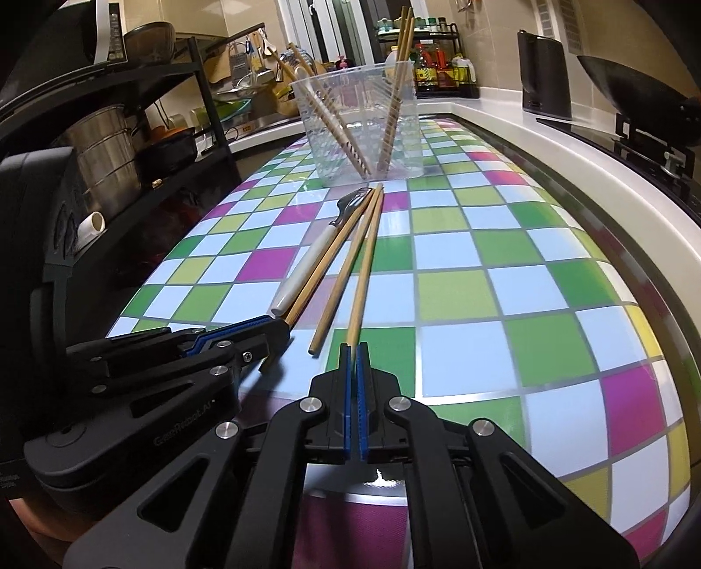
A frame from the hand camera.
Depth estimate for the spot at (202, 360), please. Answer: It's about 9.3cm away.
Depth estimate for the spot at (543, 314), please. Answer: It's about 12.9cm away.
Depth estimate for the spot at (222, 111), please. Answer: It's about 101.3cm away.
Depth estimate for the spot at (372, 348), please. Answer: It's about 14.3cm away.
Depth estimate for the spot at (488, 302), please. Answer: It's about 14.7cm away.
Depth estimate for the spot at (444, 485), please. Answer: It's about 4.6cm away.
